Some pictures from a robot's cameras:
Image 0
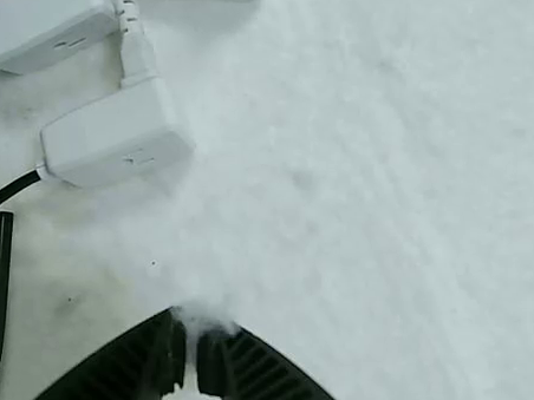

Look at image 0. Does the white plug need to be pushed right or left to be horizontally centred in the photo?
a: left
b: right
b: right
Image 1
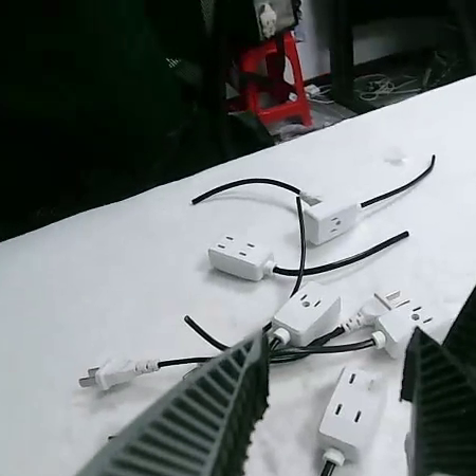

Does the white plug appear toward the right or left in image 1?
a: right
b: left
a: right
